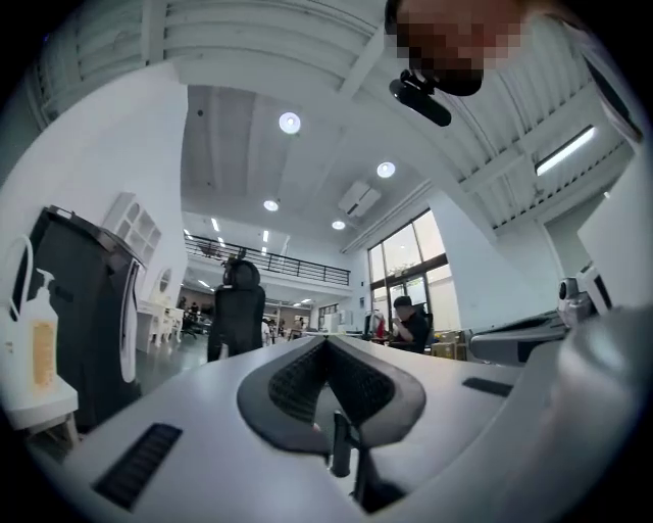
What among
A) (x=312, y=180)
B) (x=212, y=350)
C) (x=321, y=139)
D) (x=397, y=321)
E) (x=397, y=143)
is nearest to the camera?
(x=212, y=350)

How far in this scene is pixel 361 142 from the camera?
362.8 cm

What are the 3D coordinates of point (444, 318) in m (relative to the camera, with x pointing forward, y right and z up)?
(3.142, 2.952, -1.375)

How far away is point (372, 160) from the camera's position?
13.323 ft

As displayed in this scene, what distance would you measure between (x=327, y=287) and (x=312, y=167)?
14.537 feet

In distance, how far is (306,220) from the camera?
6467mm

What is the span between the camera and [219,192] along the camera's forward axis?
204.61 inches

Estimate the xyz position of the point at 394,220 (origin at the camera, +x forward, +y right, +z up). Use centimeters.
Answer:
(498.1, 241.0, 146.0)

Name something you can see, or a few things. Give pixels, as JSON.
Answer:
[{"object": "pump bottle", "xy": [36, 337]}]

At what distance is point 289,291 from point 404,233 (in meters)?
4.846

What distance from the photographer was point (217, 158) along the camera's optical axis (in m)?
4.062

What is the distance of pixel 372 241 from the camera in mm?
6119

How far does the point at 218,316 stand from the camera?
89.3 cm

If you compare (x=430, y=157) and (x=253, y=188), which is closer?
(x=430, y=157)

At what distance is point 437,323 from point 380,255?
3190 mm

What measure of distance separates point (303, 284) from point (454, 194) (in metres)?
5.280

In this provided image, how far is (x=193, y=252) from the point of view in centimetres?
475.5

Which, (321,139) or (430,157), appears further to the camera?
(321,139)
